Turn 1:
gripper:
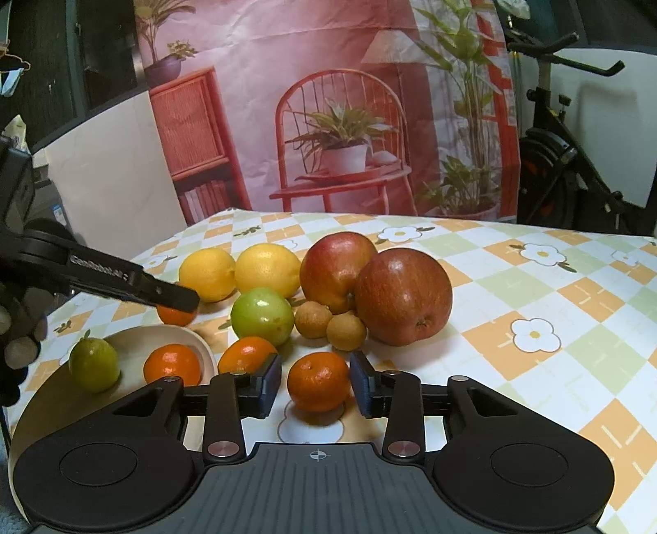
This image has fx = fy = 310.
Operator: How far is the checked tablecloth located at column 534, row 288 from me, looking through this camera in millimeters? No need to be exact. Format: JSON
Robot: {"answer_mm": 218}
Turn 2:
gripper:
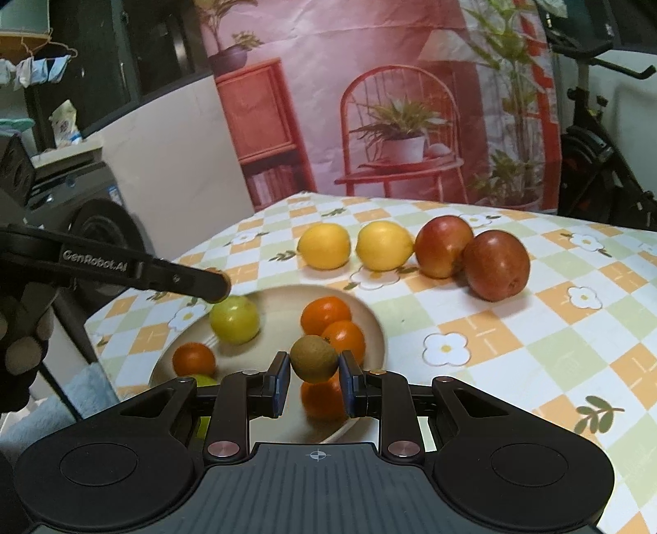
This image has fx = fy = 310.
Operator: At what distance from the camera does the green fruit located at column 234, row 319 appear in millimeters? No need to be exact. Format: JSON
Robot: {"answer_mm": 260}
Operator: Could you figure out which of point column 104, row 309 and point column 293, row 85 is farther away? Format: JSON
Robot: {"answer": "point column 293, row 85"}
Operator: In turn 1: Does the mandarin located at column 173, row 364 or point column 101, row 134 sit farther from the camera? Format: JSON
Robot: {"answer": "point column 101, row 134"}
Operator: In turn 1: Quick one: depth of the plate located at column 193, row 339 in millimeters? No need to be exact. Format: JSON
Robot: {"answer_mm": 209}
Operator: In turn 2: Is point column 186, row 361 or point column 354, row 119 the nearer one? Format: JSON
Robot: {"answer": "point column 186, row 361"}
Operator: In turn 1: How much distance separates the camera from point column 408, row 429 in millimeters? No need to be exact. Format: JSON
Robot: {"answer_mm": 63}
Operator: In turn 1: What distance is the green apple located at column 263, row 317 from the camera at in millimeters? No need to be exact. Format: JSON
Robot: {"answer_mm": 204}
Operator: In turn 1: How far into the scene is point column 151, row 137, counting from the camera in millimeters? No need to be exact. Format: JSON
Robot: {"answer_mm": 969}
